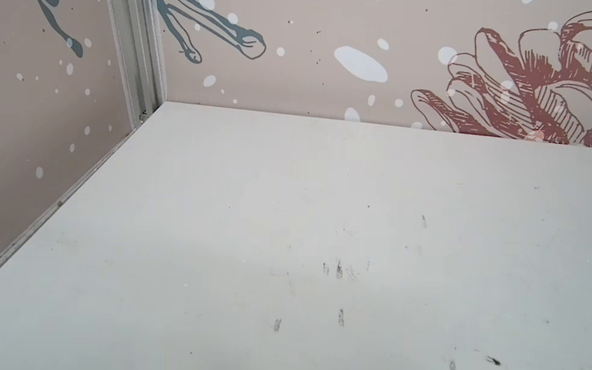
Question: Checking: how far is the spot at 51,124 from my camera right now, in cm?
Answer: In camera coordinates, the spot at 51,124 has a depth of 37.9 cm.

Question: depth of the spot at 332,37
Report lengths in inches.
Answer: The z-distance from the camera to the spot at 332,37 is 18.3 in.

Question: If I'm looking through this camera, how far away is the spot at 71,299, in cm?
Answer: The camera sees the spot at 71,299 at a depth of 25.3 cm.

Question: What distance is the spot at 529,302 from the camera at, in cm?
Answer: The distance from the camera to the spot at 529,302 is 27.9 cm.

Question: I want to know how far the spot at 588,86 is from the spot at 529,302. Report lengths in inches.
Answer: The actual distance between the spot at 588,86 and the spot at 529,302 is close to 11.1 in.

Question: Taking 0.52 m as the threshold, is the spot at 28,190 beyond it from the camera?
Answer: No.

